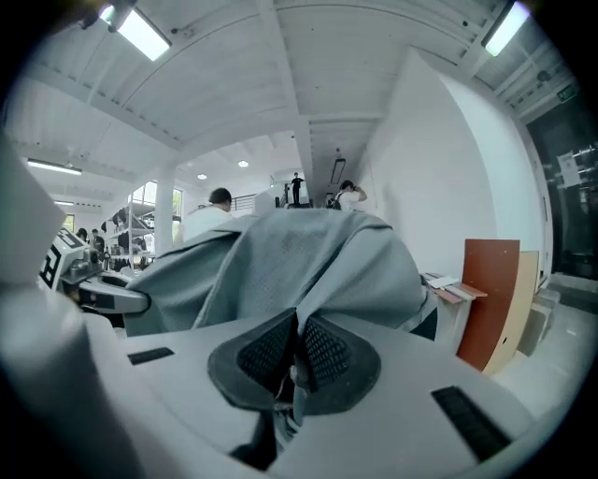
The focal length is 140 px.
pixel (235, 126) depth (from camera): 5.4 feet
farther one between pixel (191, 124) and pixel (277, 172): pixel (277, 172)
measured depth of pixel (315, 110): 4.9 feet
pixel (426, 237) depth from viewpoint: 3.8 feet
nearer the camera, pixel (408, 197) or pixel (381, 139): pixel (408, 197)
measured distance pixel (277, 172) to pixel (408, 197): 20.7 feet
